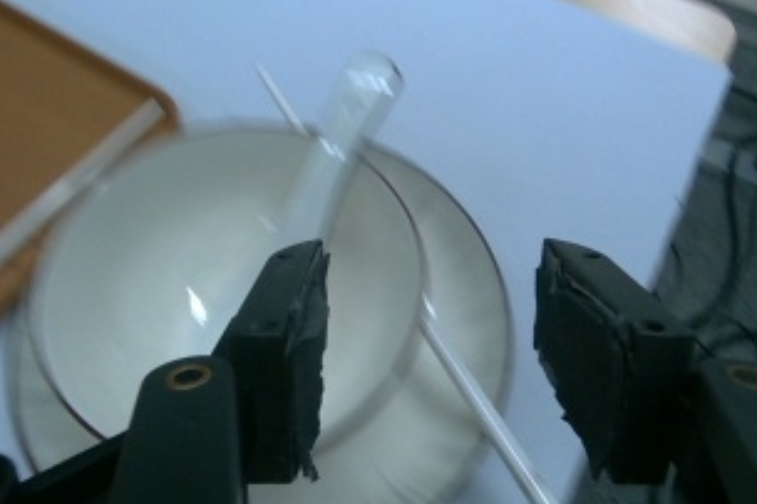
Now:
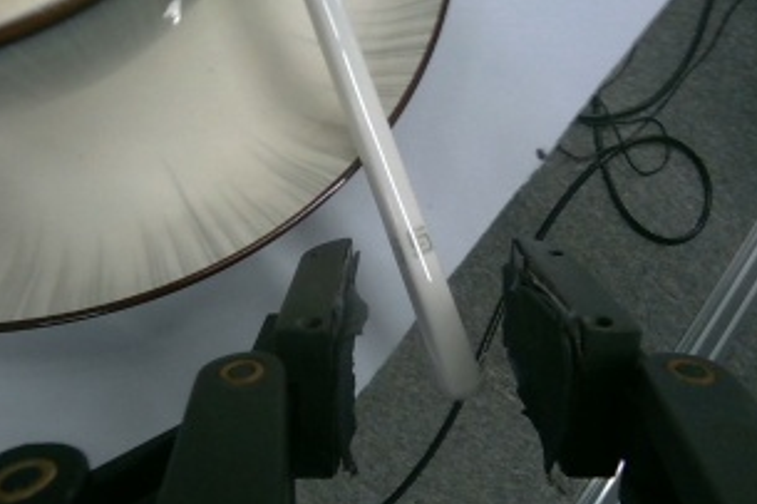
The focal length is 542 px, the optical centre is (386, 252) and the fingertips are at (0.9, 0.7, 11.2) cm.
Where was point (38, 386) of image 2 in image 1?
out of view
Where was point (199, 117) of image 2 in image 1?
[388, 432]
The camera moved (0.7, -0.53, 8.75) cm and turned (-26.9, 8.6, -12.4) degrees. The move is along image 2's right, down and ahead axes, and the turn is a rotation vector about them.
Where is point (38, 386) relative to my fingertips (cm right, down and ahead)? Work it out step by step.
In image 1: out of view, so can't triangulate
Estimated depth ≈ 12.0 cm
Right of the camera = (x − centre x) × depth ÷ focal length = (38 − 386) × 12.0 ÷ 542 = -7.7 cm
Down from the camera = (y − centre y) × depth ÷ focal length = (386 − 252) × 12.0 ÷ 542 = 3.0 cm
From the fingertips = (right, down, depth) − fingertips = (-7.7, 3.0, 12.0) − (0.9, 0.7, 11.2) = (-8.6, 2.3, 0.8) cm
If I closed now, would that point be between the fingertips? no
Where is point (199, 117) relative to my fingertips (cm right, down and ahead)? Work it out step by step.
In image 1: (388, 432)
Lens distortion: small
With the camera's turn undone = (388, 432) rotated by (26.9, -8.6, 12.4) degrees = (296, 160)
Disparity in x = 296 − 199 = 97 px
Pixels from centre = 296 − 386 = -90 px
Depth = (focal length × move right − pixels from centre × move ahead) ÷ disparity = (542 × 0.7 − (-90) × 8.75) ÷ 97 = (379.4 − (-787.5)) ÷ 97 = 1166.9 ÷ 97 = 12.0 cm
Right of the camera = (x − centre x) × depth ÷ focal length = (199 − 386) × 12.0 ÷ 542 = -4.1 cm
Down from the camera = (y − centre y) × depth ÷ focal length = (117 − 252) × 12.0 ÷ 542 = -3.0 cm
From the fingertips = (right, down, depth) − fingertips = (-4.1, -3.0, 12.0) − (0.9, 0.7, 11.2) = (-5.0, -3.7, 0.8) cm
If I closed now, would that point be between the fingertips? no
